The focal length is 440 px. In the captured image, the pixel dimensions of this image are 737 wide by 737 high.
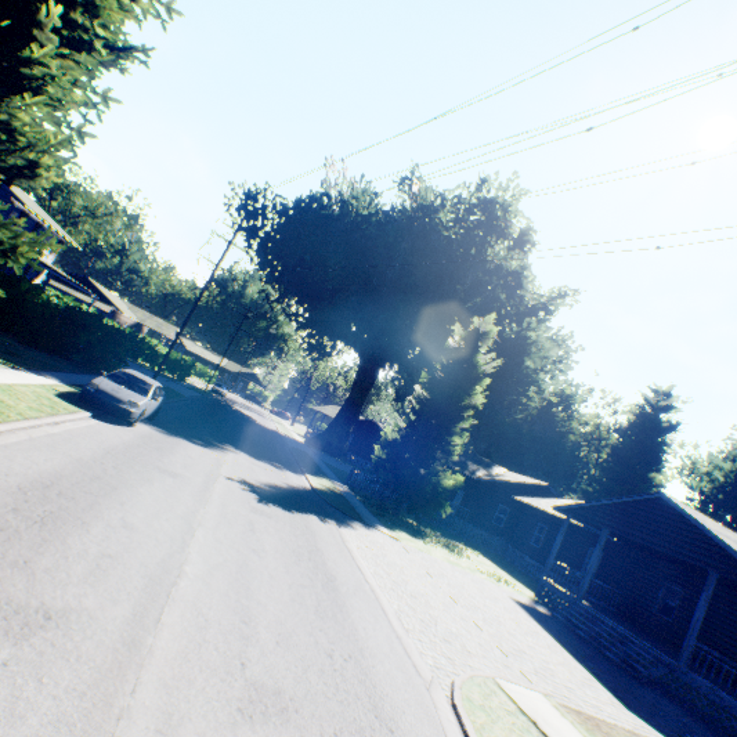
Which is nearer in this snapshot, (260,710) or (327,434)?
(260,710)

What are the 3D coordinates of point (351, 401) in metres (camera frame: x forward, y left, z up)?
(54.97, 2.01, -4.23)

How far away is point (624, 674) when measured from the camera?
14592 mm

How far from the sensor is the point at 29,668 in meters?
3.87

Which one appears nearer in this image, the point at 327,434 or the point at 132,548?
the point at 132,548

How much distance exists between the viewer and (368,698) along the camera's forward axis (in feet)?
19.3

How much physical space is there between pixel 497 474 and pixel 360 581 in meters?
28.7

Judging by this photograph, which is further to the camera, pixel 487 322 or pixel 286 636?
pixel 487 322

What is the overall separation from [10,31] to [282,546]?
1490 cm

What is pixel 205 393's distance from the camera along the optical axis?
5187 cm

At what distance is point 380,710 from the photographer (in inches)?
226

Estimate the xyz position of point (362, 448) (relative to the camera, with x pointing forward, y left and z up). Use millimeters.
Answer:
(62748, 725, -11546)

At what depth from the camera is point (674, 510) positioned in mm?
17661

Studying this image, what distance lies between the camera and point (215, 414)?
1357 inches

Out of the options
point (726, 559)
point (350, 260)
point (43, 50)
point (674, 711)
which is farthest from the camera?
point (350, 260)

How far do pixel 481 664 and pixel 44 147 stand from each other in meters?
17.4

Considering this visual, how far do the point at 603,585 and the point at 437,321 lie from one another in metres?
28.5

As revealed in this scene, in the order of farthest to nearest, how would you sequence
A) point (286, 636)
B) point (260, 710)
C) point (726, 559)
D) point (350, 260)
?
1. point (350, 260)
2. point (726, 559)
3. point (286, 636)
4. point (260, 710)

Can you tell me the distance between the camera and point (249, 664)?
5.41m

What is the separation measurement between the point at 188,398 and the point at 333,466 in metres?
13.7

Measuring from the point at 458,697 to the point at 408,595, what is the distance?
449cm

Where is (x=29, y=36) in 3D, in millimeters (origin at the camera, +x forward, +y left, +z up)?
(11987, 8826, 8631)

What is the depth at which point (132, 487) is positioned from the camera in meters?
9.63
